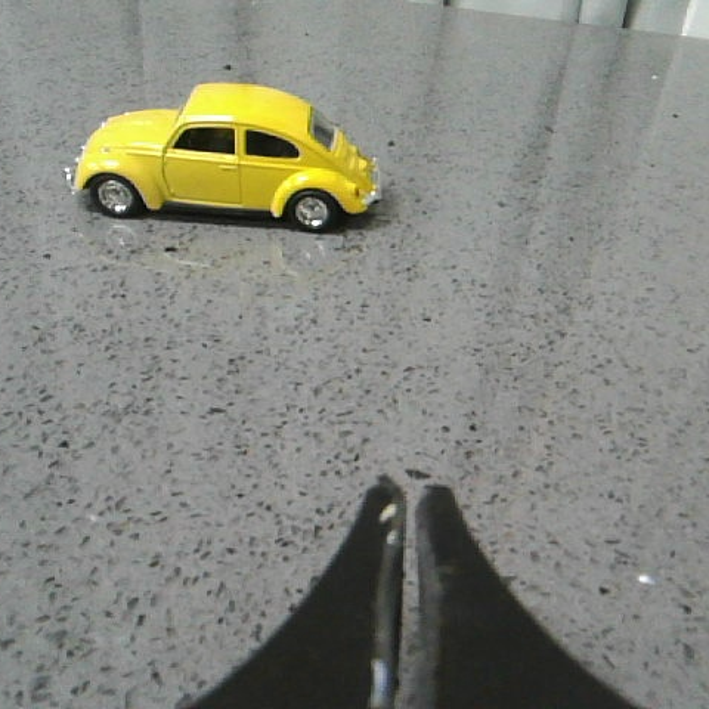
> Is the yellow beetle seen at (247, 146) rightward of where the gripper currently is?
no
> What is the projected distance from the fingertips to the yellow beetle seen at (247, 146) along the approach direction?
6.4 inches along the approach axis.
